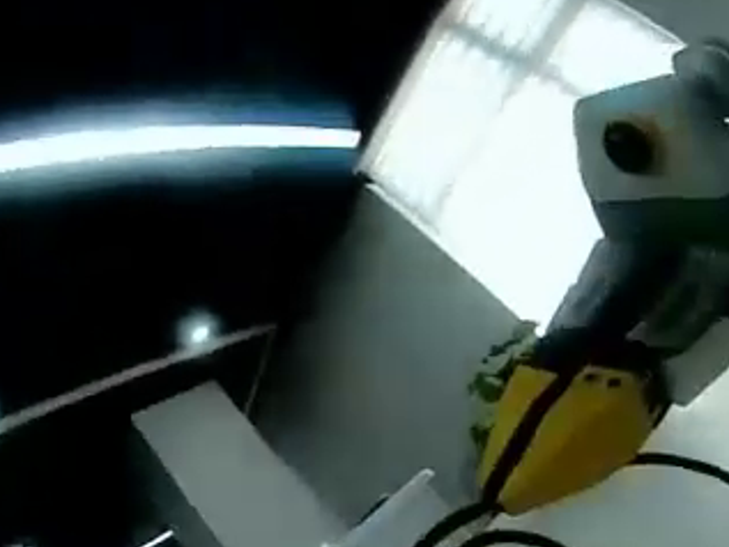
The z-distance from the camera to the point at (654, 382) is 0.13 meters.
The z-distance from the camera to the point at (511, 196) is 2.59 meters.
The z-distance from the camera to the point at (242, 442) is 3.06 meters.
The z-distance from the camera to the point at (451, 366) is 3.00 meters.
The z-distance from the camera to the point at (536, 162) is 2.46 meters.
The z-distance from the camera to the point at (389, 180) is 3.11 meters.
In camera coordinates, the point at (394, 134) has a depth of 3.02 meters.
